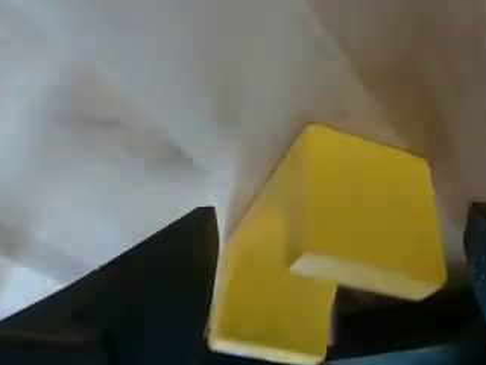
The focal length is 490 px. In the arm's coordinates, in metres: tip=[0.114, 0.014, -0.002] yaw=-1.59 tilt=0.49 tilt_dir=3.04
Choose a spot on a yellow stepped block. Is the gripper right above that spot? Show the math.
Yellow stepped block: at (327, 239)
Going straight down, the gripper lands at: (339, 174)
Gap right in the picture: about -0.004 m
Gap up in the picture: about 0.017 m (measured parallel to the ground, though from here the point appears below the landing spot)
Picture right, in the arm's axes = (cos(yaw), sin(yaw)) = (cos(-1.59), sin(-1.59)) = (-0.019, -1.000)
Picture up, in the arm's axes = (-sin(yaw), cos(yaw)) = (1.000, -0.019)
Move = gap right * picture right + gap up * picture up = -0.004 * (-0.019, -1.000) + 0.017 * (1.000, -0.019) = (0.017, 0.004) m
New position = tip + move = (0.114, 0.014) + (0.017, 0.004) = (0.131, 0.018) m
Length of the move = sqrt(0.017^2 + 0.004^2) = 0.017 m
Lined up (within 0.02 m)? 0.017 < 0.02, so yes
